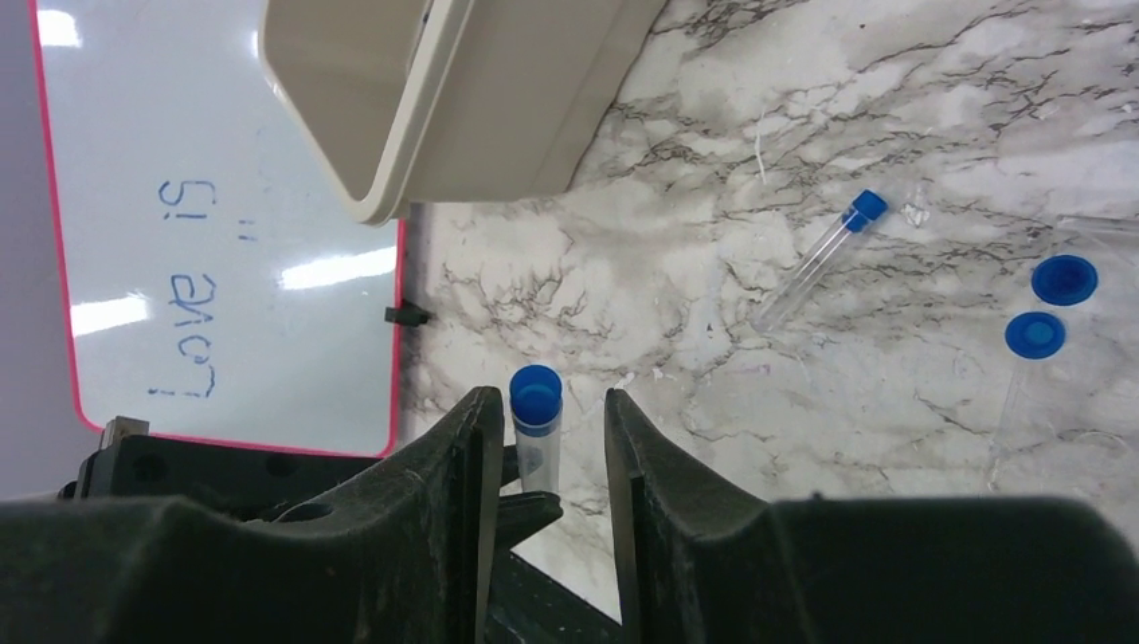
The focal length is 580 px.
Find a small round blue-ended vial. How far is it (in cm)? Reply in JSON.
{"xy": [535, 383], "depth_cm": 14.1}
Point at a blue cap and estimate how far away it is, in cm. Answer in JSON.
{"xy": [1065, 278], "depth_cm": 14.7}
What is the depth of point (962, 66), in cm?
23.3
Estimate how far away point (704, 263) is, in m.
0.32
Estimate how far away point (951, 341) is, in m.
0.24
